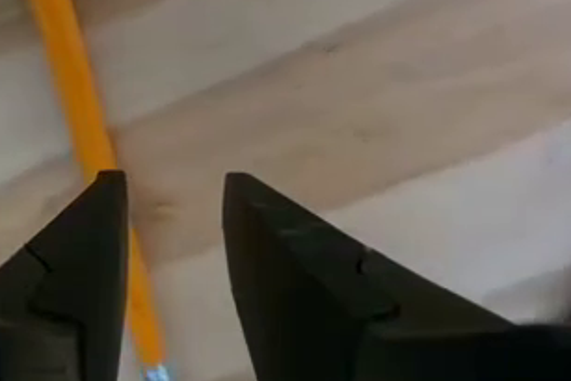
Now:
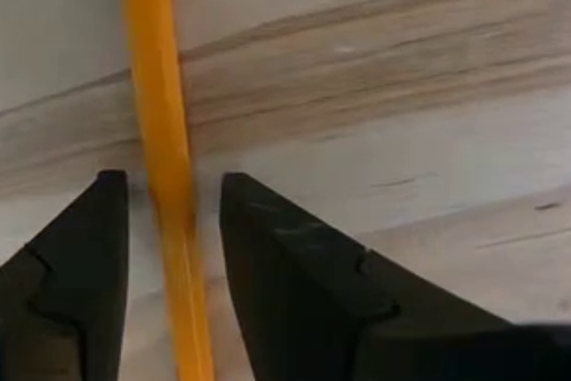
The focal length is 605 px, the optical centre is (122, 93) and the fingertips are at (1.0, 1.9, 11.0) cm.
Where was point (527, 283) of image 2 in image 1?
[328, 119]
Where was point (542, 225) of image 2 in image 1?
[328, 67]
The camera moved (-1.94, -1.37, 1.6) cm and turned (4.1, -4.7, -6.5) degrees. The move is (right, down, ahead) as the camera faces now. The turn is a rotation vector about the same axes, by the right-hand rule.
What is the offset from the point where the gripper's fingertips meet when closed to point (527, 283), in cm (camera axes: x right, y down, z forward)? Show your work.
In image 1: (328, 119)
Lens distortion: small
Without the rotation = (328, 119) rotated by (-4.1, 4.7, 6.5) degrees = (380, 191)
Disparity in x = 380 − 527 = -147 px
Pixels from centre = 380 − 122 = 258 px
Depth = (focal length × move right − pixels from centre × move ahead) ÷ disparity = (605 × (-1.94) − 258 × 1.6) ÷ (-147) = (-1173.7 − 412.8) ÷ (-147) = -1586.5 ÷ (-147) = 10.8 cm
Right of the camera = (x − centre x) × depth ÷ focal length = (527 − 122) × 10.8 ÷ 605 = 7.2 cm
Down from the camera = (y − centre y) × depth ÷ focal length = (283 − 93) × 10.8 ÷ 605 = 3.4 cm
From the fingertips = (right, down, depth) − fingertips = (7.2, 3.4, 10.8) − (1.0, 1.9, 11.0) = (6.2, 1.5, -0.2) cm
Between the fingers? no
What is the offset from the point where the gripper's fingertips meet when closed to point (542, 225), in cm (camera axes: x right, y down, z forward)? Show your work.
In image 1: (328, 67)
Lens distortion: small
Without the rotation = (328, 67) rotated by (-4.1, 4.7, 6.5) degrees = (384, 137)
Disparity in x = 384 − 542 = -158 px
Pixels from centre = 384 − 122 = 262 px
Depth = (focal length × move right − pixels from centre × move ahead) ÷ disparity = (605 × (-1.94) − 262 × 1.6) ÷ (-158) = (-1173.7 − 419.2) ÷ (-158) = -1592.9 ÷ (-158) = 10.1 cm
Right of the camera = (x − centre x) × depth ÷ focal length = (542 − 122) × 10.1 ÷ 605 = 7.0 cm
Down from the camera = (y − centre y) × depth ÷ focal length = (225 − 93) × 10.1 ÷ 605 = 2.2 cm
From the fingertips = (right, down, depth) − fingertips = (7.0, 2.2, 10.1) − (1.0, 1.9, 11.0) = (6.0, 0.3, -0.9) cm
Between the fingers? no
